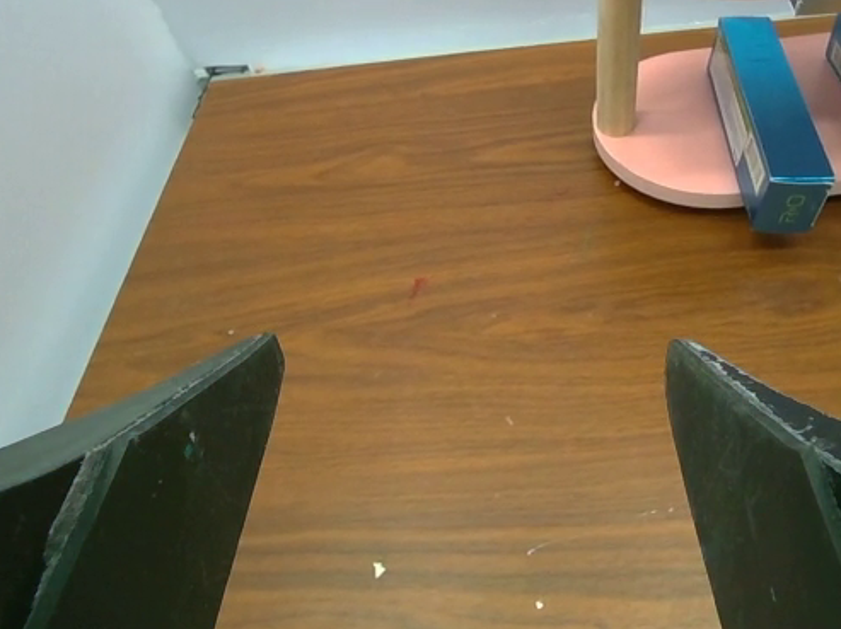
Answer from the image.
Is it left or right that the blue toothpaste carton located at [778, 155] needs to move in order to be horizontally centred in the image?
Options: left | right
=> left
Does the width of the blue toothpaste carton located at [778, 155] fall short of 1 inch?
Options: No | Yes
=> No
